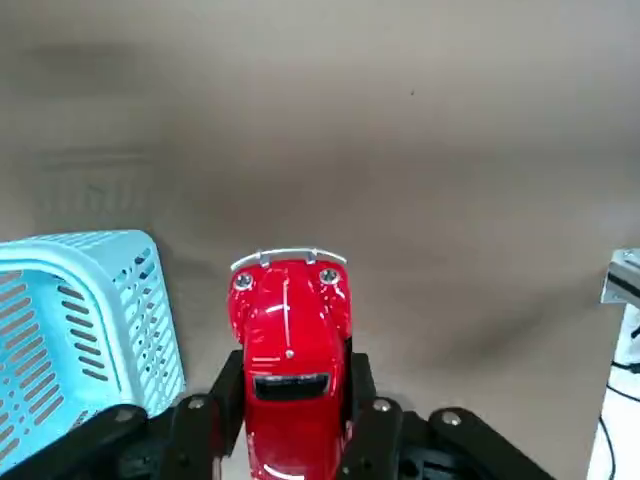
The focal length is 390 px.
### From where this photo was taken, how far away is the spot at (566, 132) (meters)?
approximately 0.447 m

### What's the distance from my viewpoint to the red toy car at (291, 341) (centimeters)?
approximately 13.1 cm

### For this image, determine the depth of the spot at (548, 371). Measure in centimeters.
approximately 55.0 cm

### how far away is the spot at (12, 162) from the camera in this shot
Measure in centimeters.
approximately 46.3 cm

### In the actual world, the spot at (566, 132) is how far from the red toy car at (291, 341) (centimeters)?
approximately 46.2 cm

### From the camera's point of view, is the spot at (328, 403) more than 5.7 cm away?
yes

